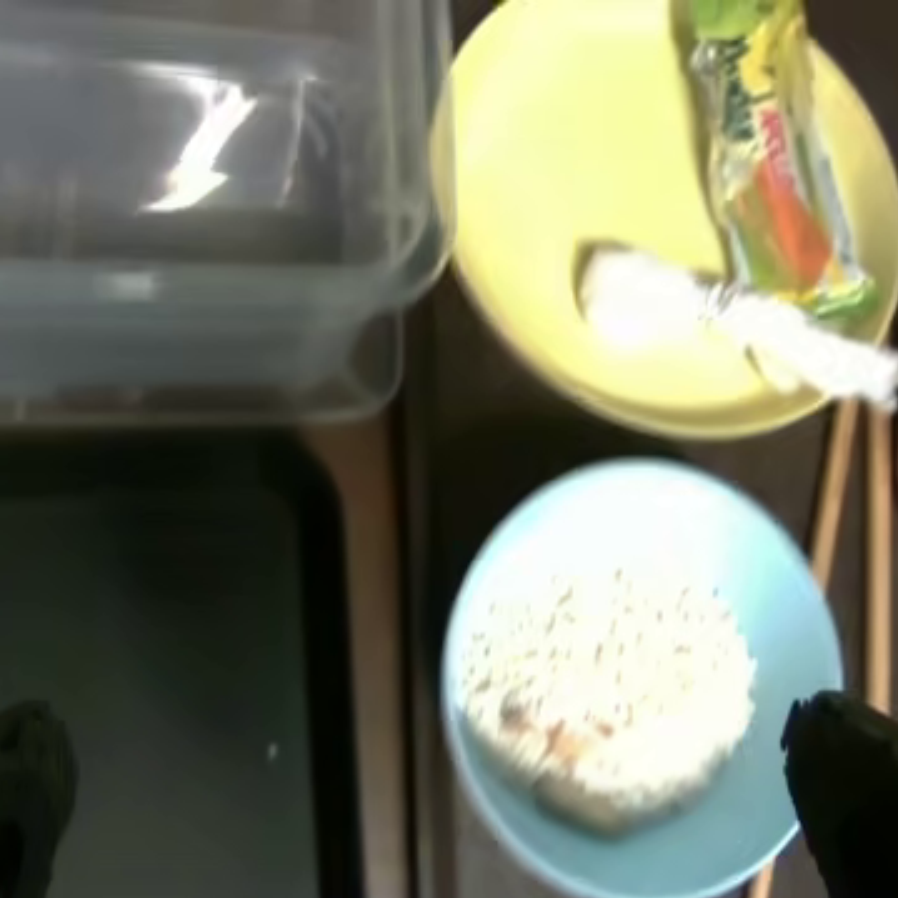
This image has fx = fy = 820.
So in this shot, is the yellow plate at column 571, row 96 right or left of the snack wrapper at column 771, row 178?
left
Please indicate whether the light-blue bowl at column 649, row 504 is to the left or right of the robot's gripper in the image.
right
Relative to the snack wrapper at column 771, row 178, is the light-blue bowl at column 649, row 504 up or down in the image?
down
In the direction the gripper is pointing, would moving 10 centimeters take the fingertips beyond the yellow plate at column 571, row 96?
No
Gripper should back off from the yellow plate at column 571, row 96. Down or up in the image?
down
